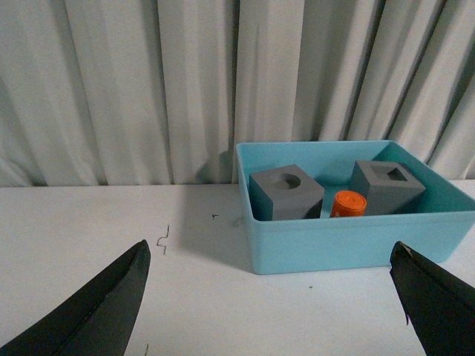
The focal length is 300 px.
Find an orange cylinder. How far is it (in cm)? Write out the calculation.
Pixel: (350, 203)
Opposite edges: (333, 203), (366, 203)
Apparent span = 366 − 333 = 33 px
Actual span ≈ 4.6 cm
Distance from the camera = focal length × actual span / apparent span = 300 × 4.6 / 33 = 41.8 cm
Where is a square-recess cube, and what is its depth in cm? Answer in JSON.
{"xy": [388, 185], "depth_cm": 46.7}
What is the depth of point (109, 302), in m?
0.074
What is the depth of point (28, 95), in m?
0.505
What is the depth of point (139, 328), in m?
0.349
